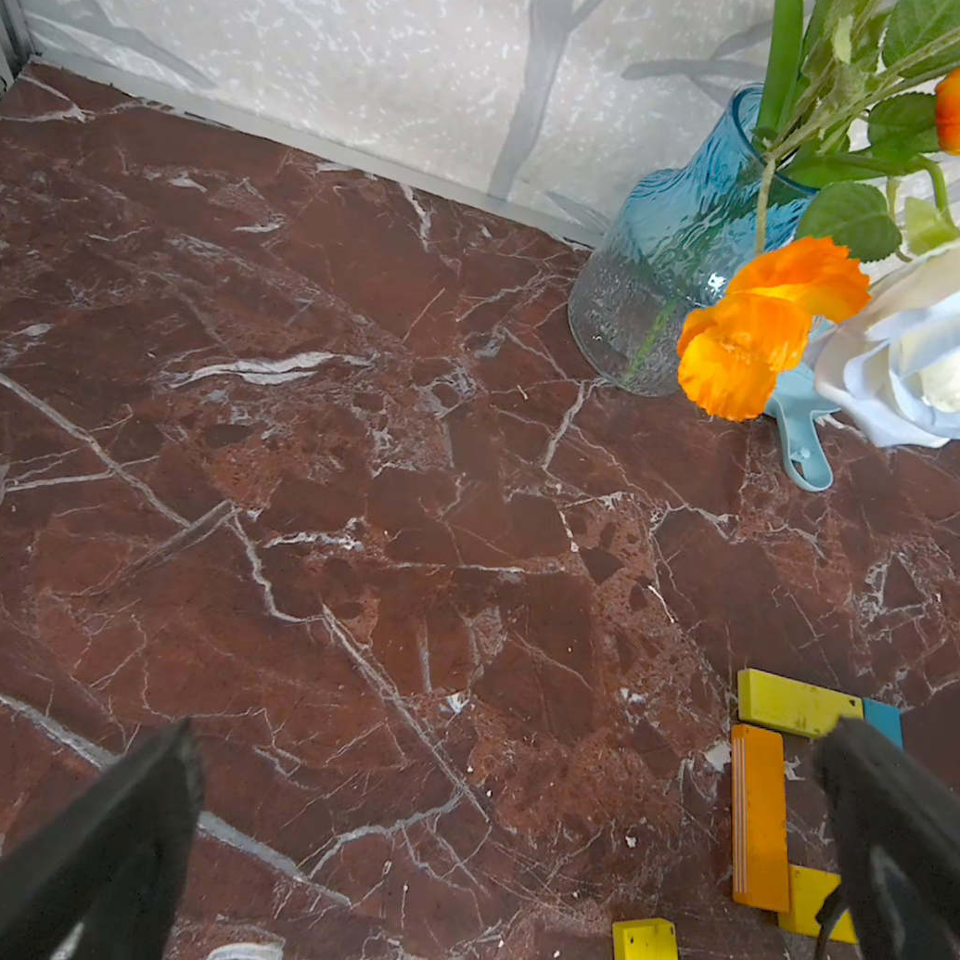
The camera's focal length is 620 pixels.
Q: Please say if the yellow bar at x=777, y=702 is on the left or right of the tool.
A: right
Q: Give me the fingertip distance to the orange bar at x=759, y=761. In centimetres, please.
A: 36.4 centimeters
Q: What forward advance puts the fingertips level with the yellow bar at x=777, y=702 (centimetres)?
A: 21.7 centimeters
